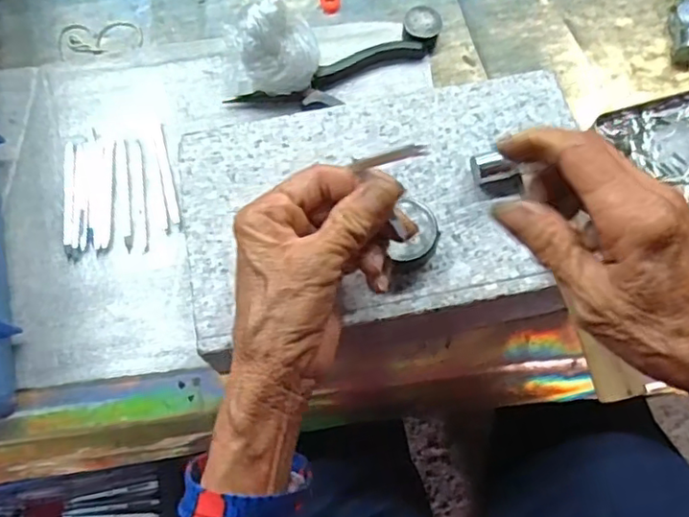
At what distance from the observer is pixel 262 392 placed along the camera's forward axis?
25.9 centimetres

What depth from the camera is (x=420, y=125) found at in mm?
372

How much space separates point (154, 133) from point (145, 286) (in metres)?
0.123

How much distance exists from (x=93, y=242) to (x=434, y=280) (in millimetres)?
252

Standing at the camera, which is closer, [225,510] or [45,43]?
[225,510]

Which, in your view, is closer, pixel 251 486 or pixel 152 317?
pixel 251 486

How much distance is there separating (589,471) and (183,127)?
1.328 ft

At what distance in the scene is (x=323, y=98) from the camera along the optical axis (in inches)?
18.16

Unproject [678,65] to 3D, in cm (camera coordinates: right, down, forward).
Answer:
(26.8, -15.4, 47.8)

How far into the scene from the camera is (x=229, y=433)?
0.850 feet

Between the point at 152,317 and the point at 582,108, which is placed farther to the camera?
the point at 582,108

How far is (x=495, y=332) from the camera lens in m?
0.411

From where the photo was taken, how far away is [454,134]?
370 mm

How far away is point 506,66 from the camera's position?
47.5 centimetres

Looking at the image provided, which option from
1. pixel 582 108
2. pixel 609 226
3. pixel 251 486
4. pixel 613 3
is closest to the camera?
pixel 609 226

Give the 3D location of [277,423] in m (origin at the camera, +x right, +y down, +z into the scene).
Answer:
(-0.030, 0.073, 0.266)

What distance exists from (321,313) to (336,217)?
0.147 ft

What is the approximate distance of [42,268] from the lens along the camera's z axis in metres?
0.427

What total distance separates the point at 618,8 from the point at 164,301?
437mm

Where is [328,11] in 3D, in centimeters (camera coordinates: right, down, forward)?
(-1.4, -20.9, 50.5)

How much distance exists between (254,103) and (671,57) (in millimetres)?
336

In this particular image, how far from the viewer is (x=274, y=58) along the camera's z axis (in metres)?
0.430

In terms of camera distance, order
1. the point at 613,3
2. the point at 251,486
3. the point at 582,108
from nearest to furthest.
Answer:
1. the point at 251,486
2. the point at 582,108
3. the point at 613,3
